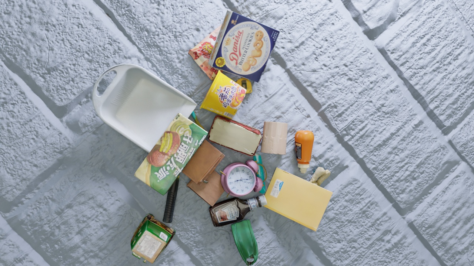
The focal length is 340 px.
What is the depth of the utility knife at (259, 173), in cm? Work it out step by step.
Edges: (256, 153), (264, 194)
Actual span across the view ≈ 14.3 cm
Span in the image = √((264 − 256)² + (194 − 153)²) = 42 px
Distance from the camera = focal length × actual span ÷ span in the image = 340 × 14.3 ÷ 42 = 115.8 cm
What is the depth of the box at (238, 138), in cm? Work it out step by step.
Edges: (211, 126), (259, 144)
Actual span across the view ≈ 17.1 cm
Span in the image = √((259 − 211)² + (144 − 126)²) = 51 px
Distance from the camera = focal length × actual span ÷ span in the image = 340 × 17.1 ÷ 51 = 114.0 cm
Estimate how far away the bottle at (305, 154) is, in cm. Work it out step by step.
Edges: (304, 130), (304, 173)
Actual span across the view ≈ 15.0 cm
Span in the image = 173 − 130 = 43 px
Distance from the camera = focal length × actual span ÷ span in the image = 340 × 15.0 ÷ 43 = 118.6 cm
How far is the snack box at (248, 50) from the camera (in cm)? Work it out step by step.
Edges: (254, 20), (233, 73)
Actual span across the view ≈ 18.4 cm
Span in the image = √((254 − 233)² + (73 − 20)²) = 57 px
Distance from the camera = focal length × actual span ÷ span in the image = 340 × 18.4 ÷ 57 = 109.8 cm
